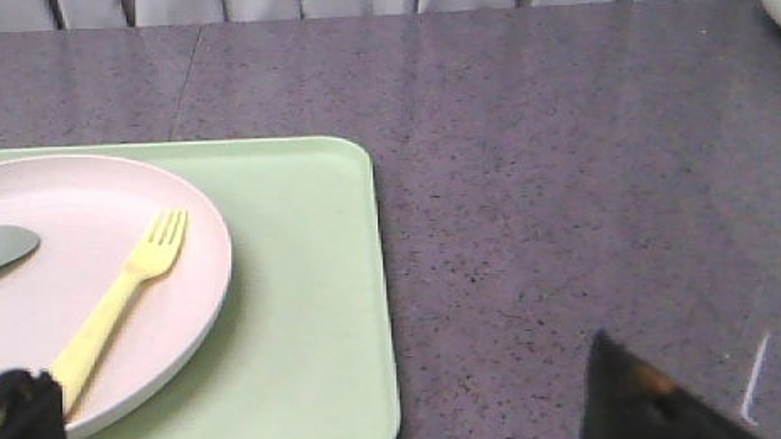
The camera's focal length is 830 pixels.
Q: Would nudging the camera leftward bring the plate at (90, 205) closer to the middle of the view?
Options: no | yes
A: yes
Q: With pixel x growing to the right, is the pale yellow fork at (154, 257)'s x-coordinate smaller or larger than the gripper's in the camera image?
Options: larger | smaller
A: smaller
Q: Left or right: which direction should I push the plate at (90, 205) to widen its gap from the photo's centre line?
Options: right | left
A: left
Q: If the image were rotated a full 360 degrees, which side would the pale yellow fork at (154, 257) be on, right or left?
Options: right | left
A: left
